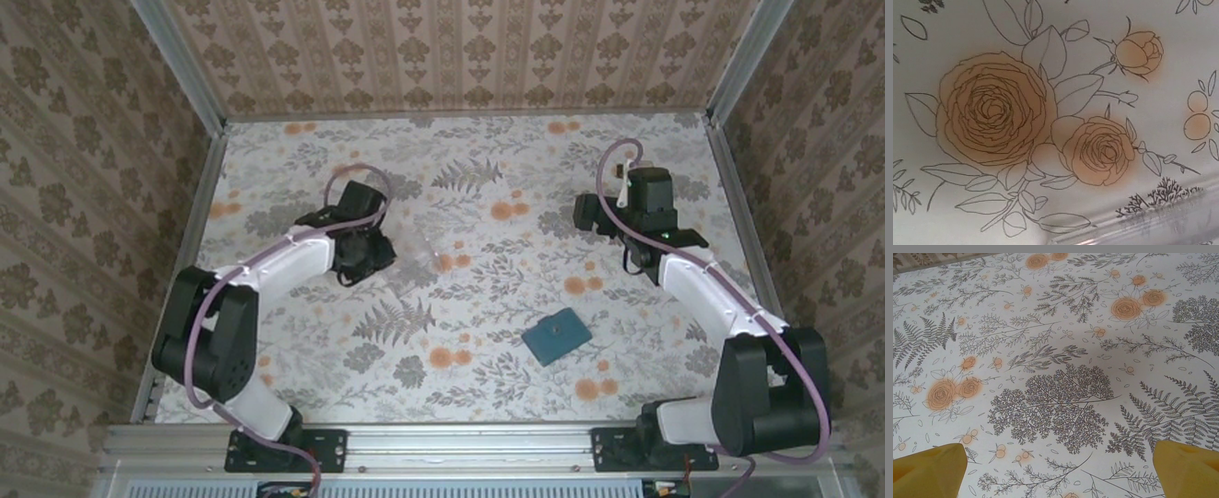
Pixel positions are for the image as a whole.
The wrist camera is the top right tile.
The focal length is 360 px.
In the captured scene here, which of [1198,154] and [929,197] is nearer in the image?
[929,197]

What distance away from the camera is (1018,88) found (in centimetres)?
12.8

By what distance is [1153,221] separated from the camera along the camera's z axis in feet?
0.468

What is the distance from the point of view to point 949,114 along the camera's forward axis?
123 mm

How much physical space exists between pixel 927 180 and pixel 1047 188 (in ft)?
0.137

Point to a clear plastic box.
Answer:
(1197, 216)

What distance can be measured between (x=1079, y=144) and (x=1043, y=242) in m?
0.040

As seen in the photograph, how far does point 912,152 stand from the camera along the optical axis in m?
0.122

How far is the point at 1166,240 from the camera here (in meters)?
0.144

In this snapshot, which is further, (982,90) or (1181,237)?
(1181,237)

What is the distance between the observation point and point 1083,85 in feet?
0.434

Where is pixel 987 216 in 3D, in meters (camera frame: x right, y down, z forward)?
(-0.025, 0.034, 0.129)

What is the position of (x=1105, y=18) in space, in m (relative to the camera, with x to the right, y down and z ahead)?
(0.018, -0.037, 0.132)

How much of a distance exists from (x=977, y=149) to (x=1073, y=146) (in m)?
0.035

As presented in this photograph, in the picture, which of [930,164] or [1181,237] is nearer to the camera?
[930,164]

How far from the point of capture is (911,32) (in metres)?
0.119

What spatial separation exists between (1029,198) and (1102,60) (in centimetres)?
5.7

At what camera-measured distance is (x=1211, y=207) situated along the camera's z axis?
14.8cm
